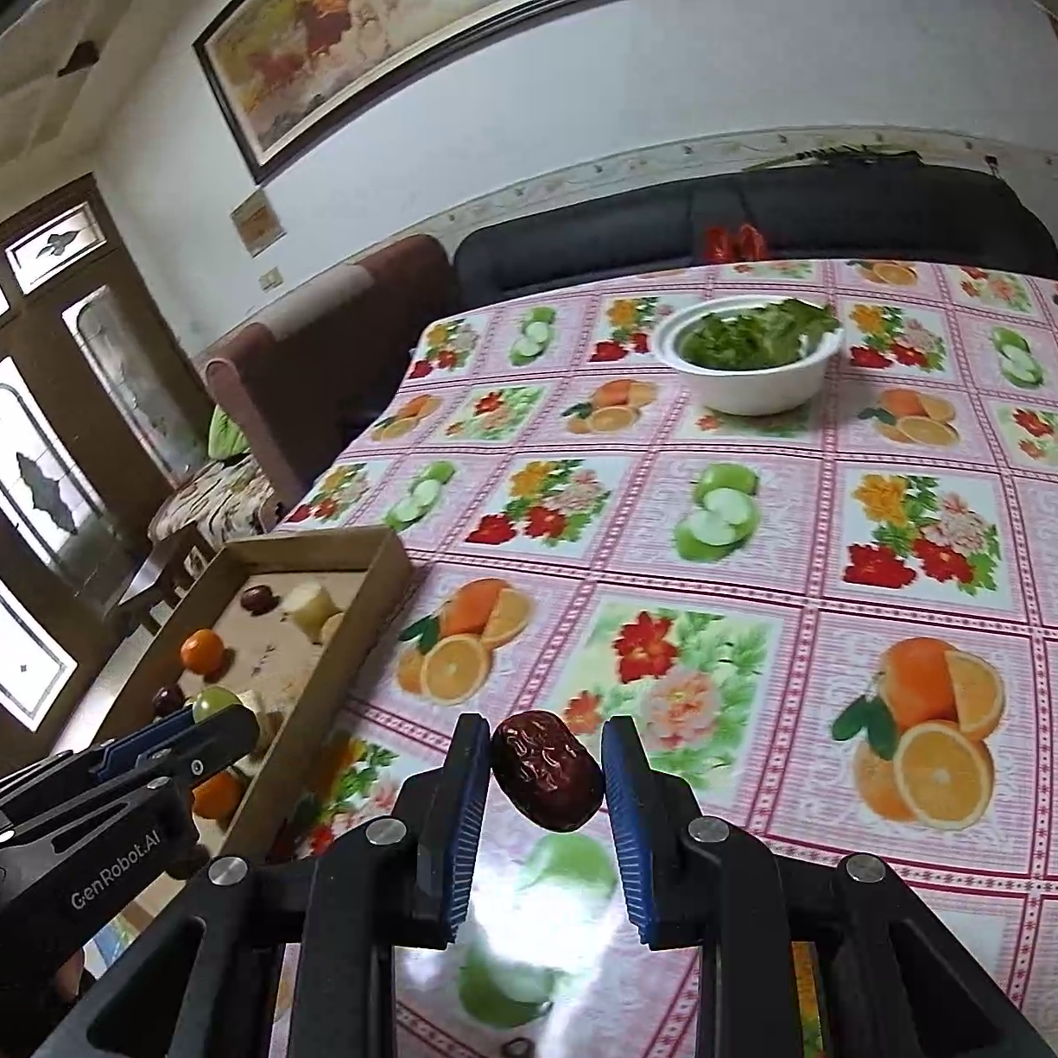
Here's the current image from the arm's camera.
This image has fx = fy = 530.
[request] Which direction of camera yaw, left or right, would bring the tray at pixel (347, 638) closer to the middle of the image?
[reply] left
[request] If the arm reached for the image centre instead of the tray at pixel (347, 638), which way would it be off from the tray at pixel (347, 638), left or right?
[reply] right
